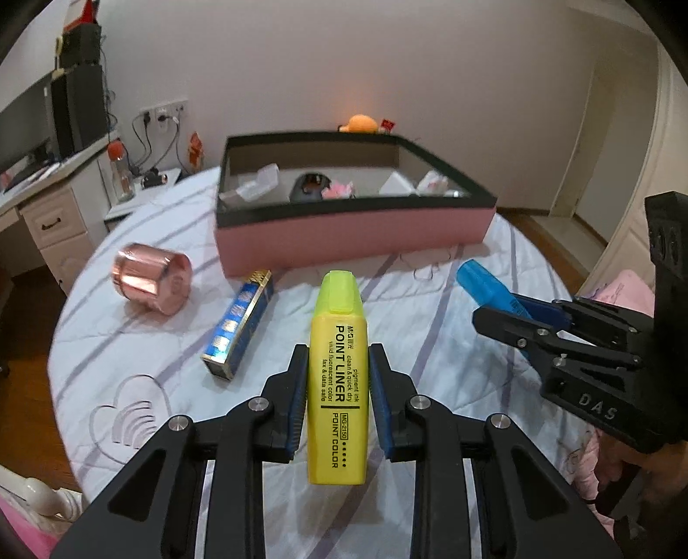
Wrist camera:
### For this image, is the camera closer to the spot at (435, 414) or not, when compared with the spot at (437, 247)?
yes

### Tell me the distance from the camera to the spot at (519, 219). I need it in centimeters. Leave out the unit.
211.1

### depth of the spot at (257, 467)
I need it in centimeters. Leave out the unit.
5.5

